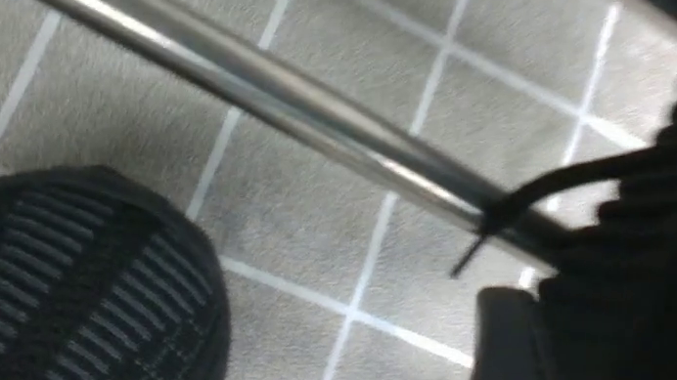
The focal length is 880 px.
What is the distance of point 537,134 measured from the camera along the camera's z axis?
0.250 meters

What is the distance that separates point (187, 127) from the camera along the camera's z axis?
0.709 ft

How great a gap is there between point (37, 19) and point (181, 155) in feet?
0.151

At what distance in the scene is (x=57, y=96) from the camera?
0.205 meters

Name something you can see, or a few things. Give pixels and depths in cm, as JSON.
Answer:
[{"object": "bar", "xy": [180, 41], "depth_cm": 14.6}]

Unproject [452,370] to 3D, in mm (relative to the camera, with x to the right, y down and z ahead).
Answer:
(30, 48, 239)

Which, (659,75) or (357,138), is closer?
(357,138)

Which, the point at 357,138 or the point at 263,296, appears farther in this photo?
the point at 263,296

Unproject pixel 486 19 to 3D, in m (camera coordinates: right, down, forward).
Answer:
(0.041, -0.048, 0.245)

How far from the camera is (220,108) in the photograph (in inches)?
8.63

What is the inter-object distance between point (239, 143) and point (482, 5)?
0.080 metres

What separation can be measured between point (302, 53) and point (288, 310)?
0.065 metres

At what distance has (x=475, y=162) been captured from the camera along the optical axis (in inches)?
9.58

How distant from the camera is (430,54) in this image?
0.783 feet

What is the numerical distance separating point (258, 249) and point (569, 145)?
0.096m

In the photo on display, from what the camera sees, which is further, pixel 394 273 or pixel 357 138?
pixel 394 273

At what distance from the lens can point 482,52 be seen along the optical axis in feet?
0.802

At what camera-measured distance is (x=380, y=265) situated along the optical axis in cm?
23.3
